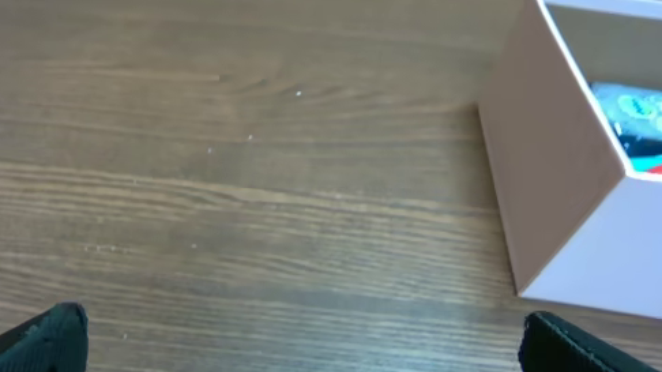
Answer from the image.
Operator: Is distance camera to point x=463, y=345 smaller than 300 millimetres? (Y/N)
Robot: Y
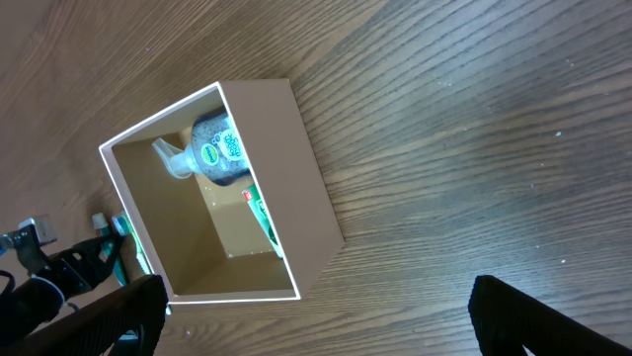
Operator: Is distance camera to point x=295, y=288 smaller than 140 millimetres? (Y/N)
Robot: N
